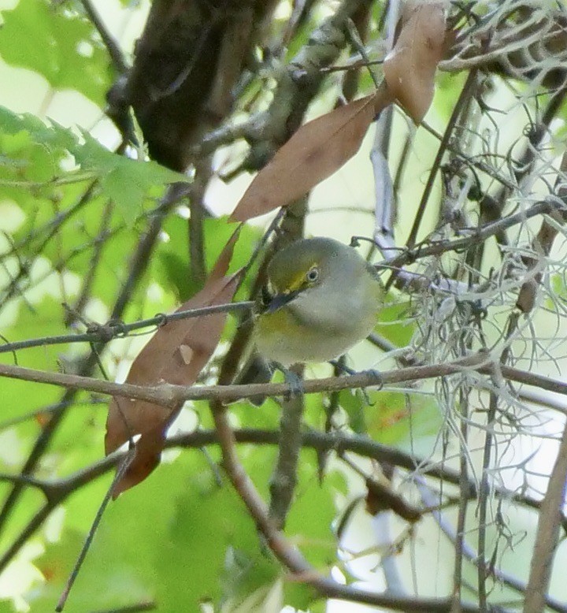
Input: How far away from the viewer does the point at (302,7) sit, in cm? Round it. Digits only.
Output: 63
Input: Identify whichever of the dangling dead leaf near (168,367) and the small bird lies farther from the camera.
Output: small bird
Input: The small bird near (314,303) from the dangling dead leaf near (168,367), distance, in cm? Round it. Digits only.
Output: 13
